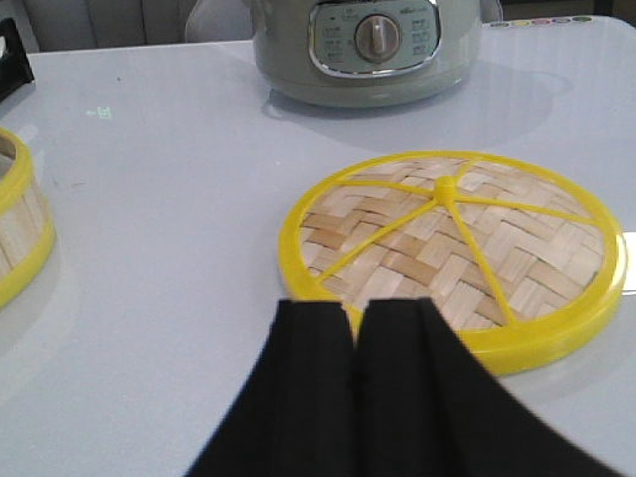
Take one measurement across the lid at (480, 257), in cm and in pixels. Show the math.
Physical size ≈ 21.5 cm
Edges: (301, 200), (617, 302)
Size in pixels = sqrt((617 - 301)^2 + (302 - 200)^2) = 332 px
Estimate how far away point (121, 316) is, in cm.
37.1
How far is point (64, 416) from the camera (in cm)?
30.8
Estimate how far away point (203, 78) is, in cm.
73.2
